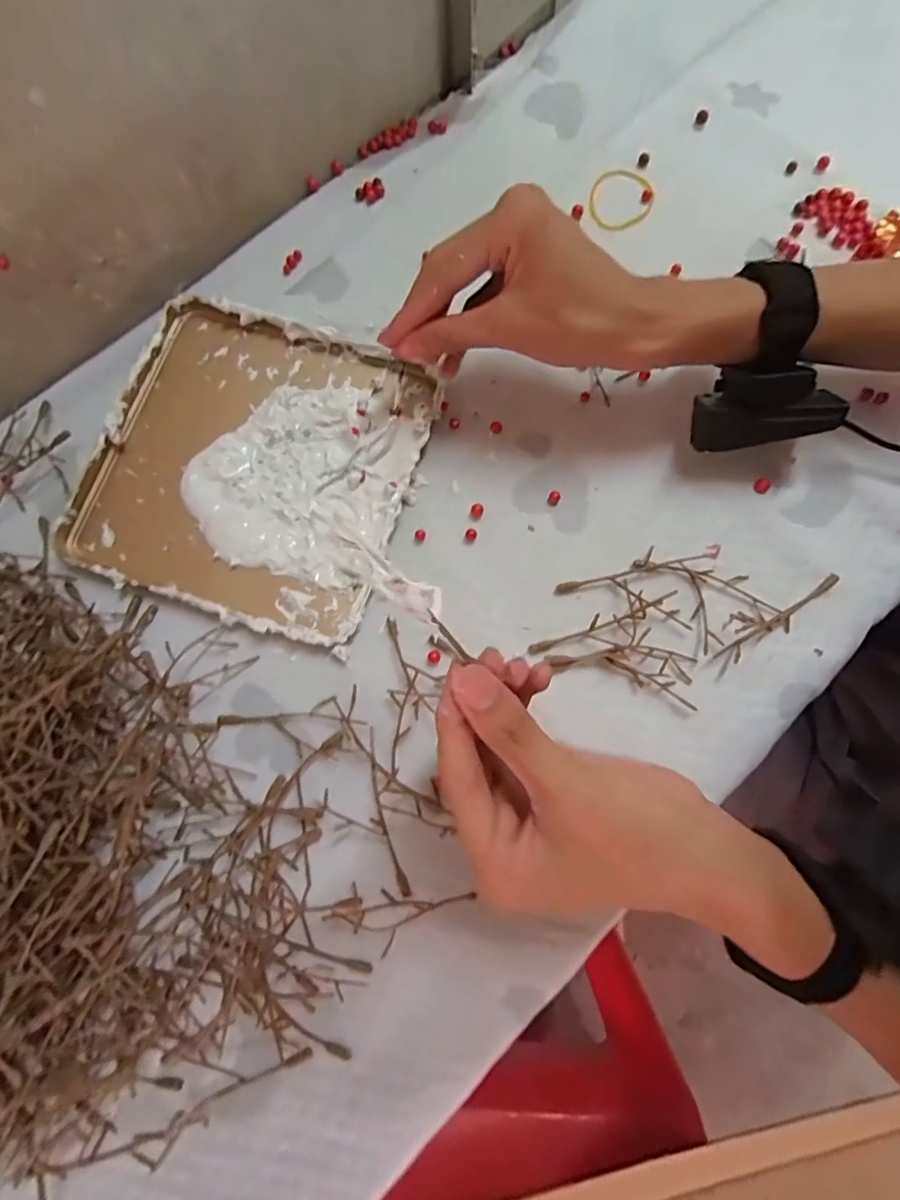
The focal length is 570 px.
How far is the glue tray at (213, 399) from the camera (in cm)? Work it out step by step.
Opposite edges: (75, 491), (370, 594)
Actual size ≈ 19.0 cm
Size in the image = √((370 − 75)² + (594 − 491)²) = 312 px
Depth = focal length × actual size / size in the image = 570 × 19.0 / 312 = 34.7 cm
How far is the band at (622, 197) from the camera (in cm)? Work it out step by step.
Opposite edges: (587, 200), (654, 200)
Actual size ≈ 4.7 cm
Size in the image = 654 − 587 = 67 px
Depth = focal length × actual size / size in the image = 570 × 4.7 / 67 = 40.0 cm
